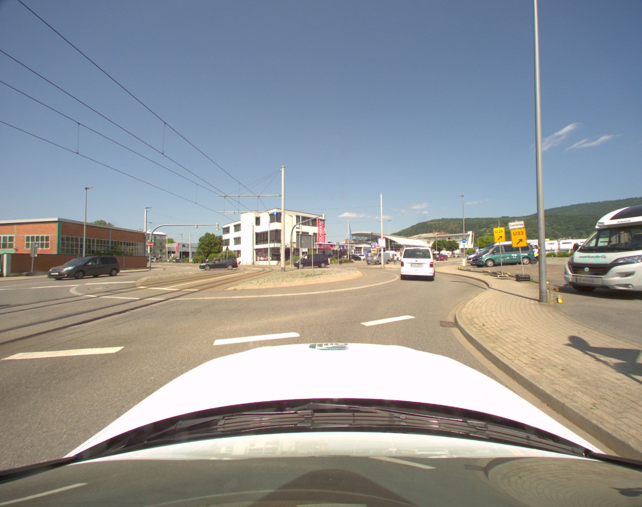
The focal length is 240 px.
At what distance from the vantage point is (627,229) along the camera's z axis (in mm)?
8336

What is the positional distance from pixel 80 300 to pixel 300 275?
10.6 m

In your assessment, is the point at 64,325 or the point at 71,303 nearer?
the point at 64,325

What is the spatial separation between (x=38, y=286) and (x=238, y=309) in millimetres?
15613

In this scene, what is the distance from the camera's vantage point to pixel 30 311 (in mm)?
6912

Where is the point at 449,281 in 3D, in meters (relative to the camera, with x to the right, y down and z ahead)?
(6.85, 1.62, 13.23)

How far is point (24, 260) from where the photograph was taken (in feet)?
69.4

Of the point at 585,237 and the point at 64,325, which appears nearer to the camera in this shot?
the point at 64,325

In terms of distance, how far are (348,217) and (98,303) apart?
38.1 meters

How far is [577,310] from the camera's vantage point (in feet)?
17.7

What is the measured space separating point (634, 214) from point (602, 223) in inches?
28.3

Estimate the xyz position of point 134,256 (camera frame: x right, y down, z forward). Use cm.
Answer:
(-2857, 58, 3600)

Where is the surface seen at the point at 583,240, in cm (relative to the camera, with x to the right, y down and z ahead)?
(863, -37, 805)

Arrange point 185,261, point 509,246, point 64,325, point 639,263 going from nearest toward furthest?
point 64,325
point 639,263
point 509,246
point 185,261

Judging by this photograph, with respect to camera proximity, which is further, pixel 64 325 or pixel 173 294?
pixel 173 294

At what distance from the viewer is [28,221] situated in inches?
998

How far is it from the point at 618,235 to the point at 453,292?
5.46 metres

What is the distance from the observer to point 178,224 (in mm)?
33913

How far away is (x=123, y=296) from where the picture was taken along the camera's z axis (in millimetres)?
9510

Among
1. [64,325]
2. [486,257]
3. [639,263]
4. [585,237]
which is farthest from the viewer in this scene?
[486,257]

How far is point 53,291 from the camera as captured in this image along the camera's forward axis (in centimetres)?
1187

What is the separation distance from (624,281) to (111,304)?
15058 millimetres

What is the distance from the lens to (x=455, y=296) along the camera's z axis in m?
8.58
